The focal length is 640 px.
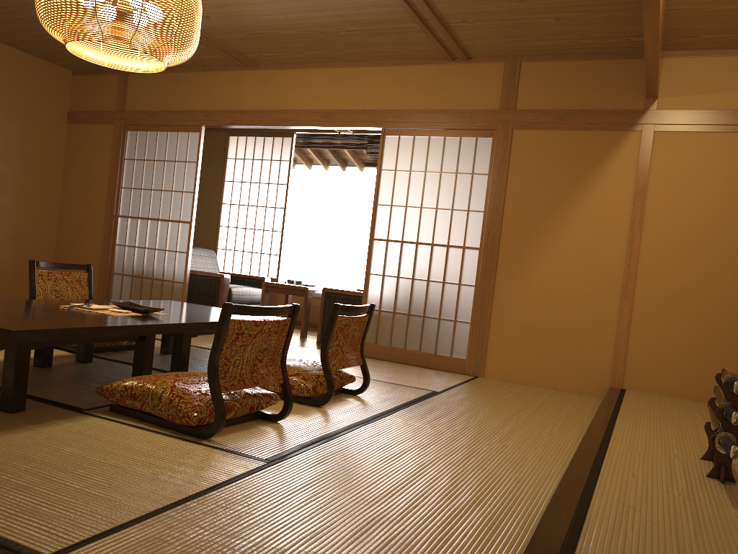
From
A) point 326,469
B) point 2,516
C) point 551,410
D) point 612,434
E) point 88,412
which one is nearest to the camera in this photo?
point 2,516

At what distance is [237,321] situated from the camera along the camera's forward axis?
2.53 metres

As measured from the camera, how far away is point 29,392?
9.62 ft

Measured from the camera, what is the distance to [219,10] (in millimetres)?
4686

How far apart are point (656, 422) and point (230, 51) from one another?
443 cm

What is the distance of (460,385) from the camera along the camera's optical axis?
14.7 ft

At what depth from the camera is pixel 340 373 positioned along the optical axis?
368 cm

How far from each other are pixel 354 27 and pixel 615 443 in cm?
344

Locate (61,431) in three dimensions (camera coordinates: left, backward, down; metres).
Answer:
(1.16, -2.41, 0.53)

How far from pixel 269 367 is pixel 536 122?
3.13 m

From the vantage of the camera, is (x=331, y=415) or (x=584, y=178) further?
(x=584, y=178)

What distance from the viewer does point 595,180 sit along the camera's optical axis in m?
4.69

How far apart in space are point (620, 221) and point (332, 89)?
2664 mm

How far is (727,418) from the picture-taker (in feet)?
7.81

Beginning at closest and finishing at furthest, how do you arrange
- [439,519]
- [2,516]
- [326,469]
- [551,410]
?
[2,516]
[439,519]
[326,469]
[551,410]

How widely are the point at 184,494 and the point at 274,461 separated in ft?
1.52

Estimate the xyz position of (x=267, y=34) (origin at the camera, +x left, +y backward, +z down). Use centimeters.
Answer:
(80, -507, -202)

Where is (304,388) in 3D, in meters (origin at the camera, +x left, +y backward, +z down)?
(0.33, -3.29, 0.51)

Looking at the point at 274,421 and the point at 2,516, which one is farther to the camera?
the point at 274,421

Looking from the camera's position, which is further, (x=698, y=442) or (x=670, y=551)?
(x=698, y=442)

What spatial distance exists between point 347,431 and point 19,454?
1.32 meters

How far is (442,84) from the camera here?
5.18 m

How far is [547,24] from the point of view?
4.27 metres
